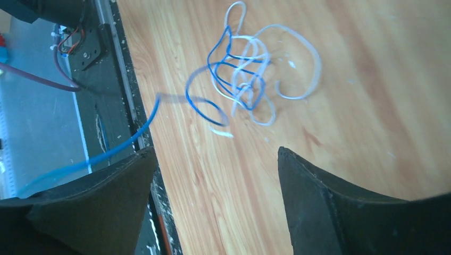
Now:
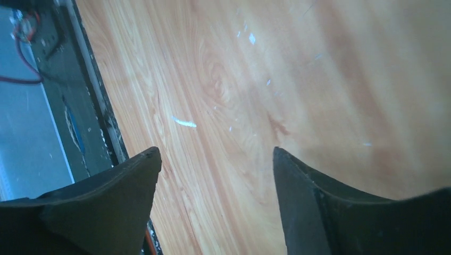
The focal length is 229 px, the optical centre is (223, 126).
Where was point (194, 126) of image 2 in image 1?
[231, 136]
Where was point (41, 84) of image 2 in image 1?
[73, 93]
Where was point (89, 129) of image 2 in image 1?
[118, 137]
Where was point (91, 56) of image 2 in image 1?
[129, 70]
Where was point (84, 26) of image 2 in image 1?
[128, 43]
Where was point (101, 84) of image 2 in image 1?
[135, 95]
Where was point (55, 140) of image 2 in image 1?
[79, 146]
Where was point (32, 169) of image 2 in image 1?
[47, 174]
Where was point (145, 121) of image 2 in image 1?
[180, 131]
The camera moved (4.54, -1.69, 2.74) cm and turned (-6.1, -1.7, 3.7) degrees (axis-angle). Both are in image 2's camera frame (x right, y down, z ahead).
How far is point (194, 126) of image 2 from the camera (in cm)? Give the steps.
In image 1: (231, 136)
Lens distortion: small
Corrected for the turn = (231, 136) rotated by (6.1, 1.7, -3.7) degrees = (238, 111)
Disparity in x = 238 - 194 = 44 px
Pixels from centre = 238 - 223 = 15 px
Depth = (focal length * move right - pixels from centre * move ahead) / disparity = (229 * 4.54 - 15 * 2.74) / 44 = (1039.66 - 41.1) / 44 = 998.56 / 44 = 22.7 cm
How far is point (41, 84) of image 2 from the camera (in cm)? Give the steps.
In image 1: (73, 93)
Lens distortion: small
Corrected for the turn = (73, 93) rotated by (6.1, 1.7, -3.7) degrees = (77, 78)
Disparity in x = 77 - 41 = 36 px
Pixels from centre = 77 - 223 = -146 px
Depth = (focal length * move right - pixels from centre * move ahead) / disparity = (229 * 4.54 - (-146) * 2.74) / 36 = (1039.66 - (-400.04)) / 36 = 1439.7 / 36 = 40.0 cm
